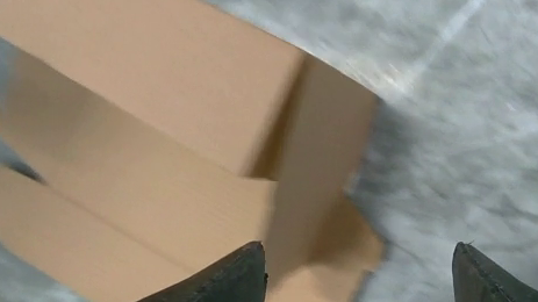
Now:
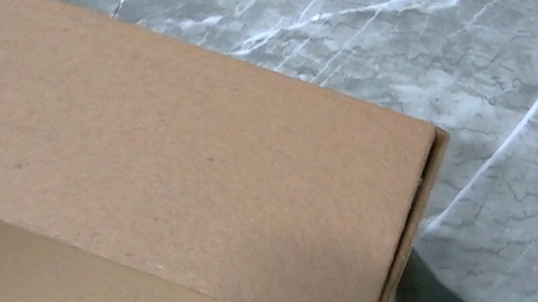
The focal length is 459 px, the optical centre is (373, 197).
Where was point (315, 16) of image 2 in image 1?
out of view
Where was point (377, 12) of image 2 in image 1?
out of view
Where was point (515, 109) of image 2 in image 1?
out of view
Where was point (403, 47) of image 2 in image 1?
out of view
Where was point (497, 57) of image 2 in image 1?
out of view
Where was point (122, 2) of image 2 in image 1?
out of view
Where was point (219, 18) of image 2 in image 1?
out of view
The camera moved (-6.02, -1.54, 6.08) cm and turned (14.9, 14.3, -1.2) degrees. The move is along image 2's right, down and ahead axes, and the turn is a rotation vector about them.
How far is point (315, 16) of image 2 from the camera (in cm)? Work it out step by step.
Match in image 1: out of view, so can't triangulate
Depth by eye ≈ 20.1 cm
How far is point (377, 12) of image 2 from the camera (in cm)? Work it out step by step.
Match in image 1: out of view, so can't triangulate
Depth by eye ≈ 20.2 cm
